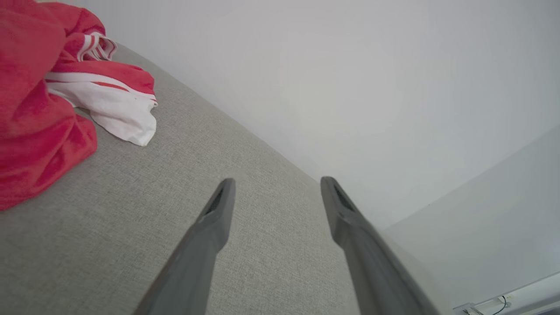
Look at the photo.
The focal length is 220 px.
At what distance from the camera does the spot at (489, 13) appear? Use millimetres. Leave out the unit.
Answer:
446
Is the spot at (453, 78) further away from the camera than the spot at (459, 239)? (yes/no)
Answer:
No.
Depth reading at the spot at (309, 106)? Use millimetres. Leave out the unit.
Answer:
570
